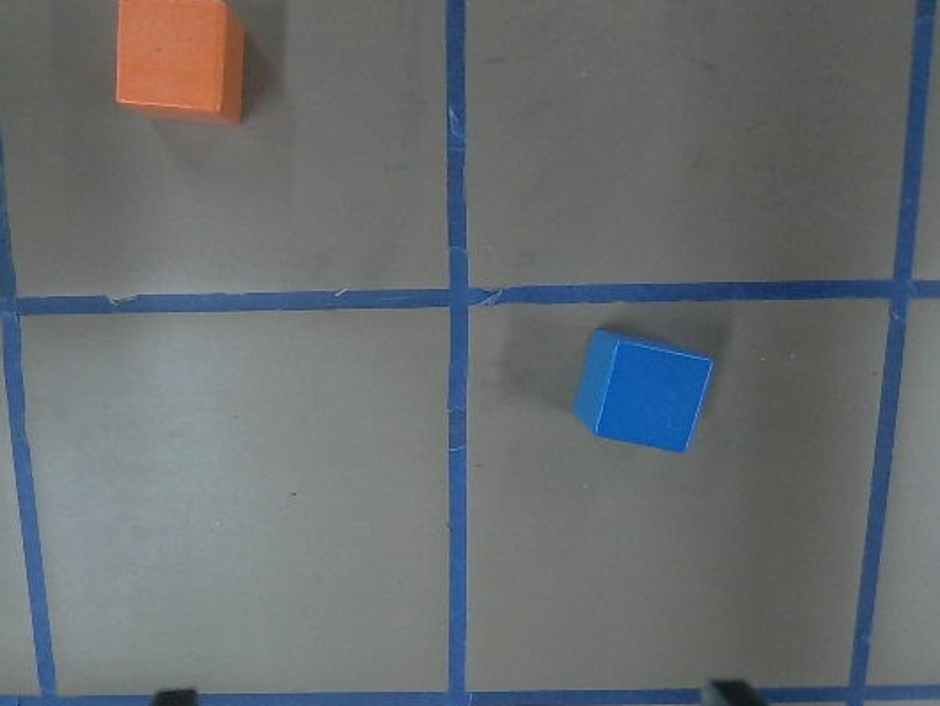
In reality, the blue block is 6.2 cm wide.
